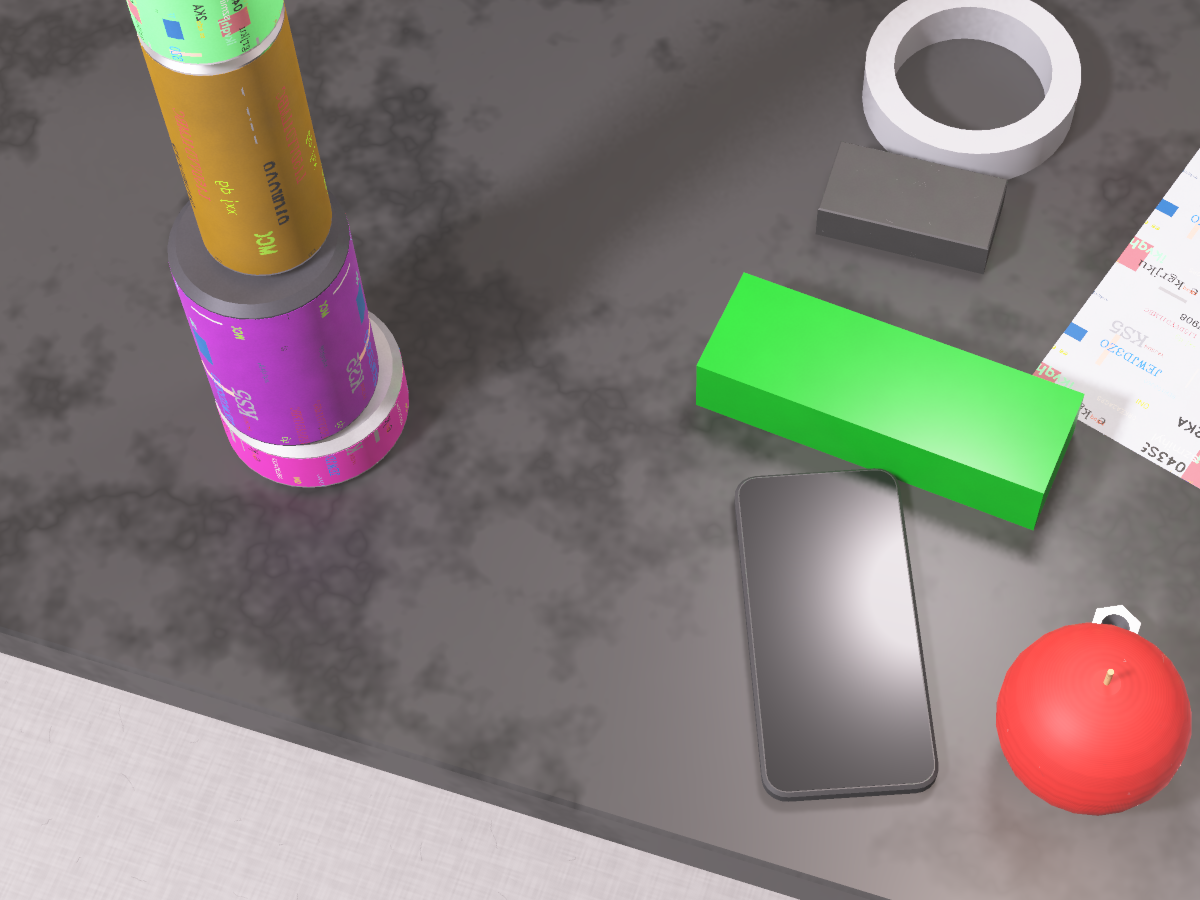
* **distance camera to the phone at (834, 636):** 0.985 m.
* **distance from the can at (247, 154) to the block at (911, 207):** 0.358 m.
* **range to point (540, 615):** 1.004 m.
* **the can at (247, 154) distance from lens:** 0.849 m.
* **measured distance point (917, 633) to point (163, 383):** 0.365 m.
